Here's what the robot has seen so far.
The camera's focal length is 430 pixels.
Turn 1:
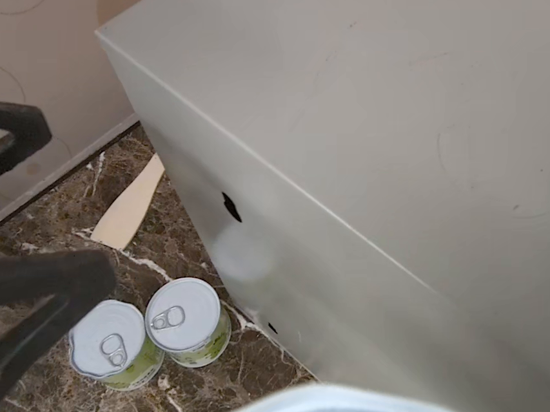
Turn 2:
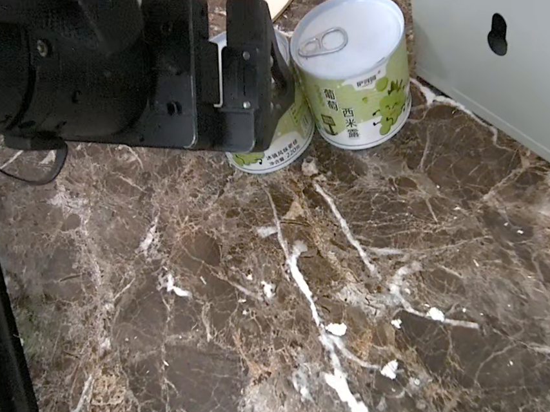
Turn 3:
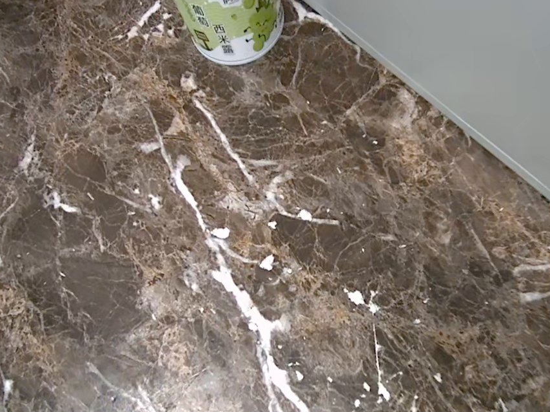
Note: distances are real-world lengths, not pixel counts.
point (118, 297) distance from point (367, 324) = 167 millimetres
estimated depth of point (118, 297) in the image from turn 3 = 306 millimetres
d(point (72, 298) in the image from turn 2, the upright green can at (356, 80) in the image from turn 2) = 246 millimetres
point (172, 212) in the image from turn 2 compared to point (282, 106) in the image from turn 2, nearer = Point (282, 106) in the image from turn 2
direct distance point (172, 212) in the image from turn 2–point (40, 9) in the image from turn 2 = 220 millimetres
